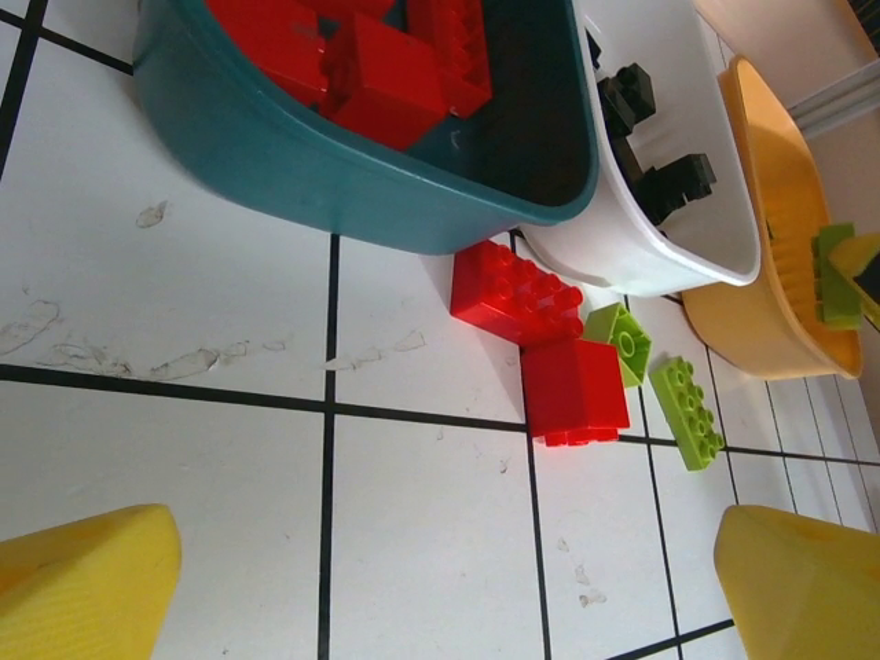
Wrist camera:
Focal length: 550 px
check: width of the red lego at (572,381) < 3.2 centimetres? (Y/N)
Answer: N
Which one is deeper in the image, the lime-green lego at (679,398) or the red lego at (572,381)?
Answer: lime-green lego
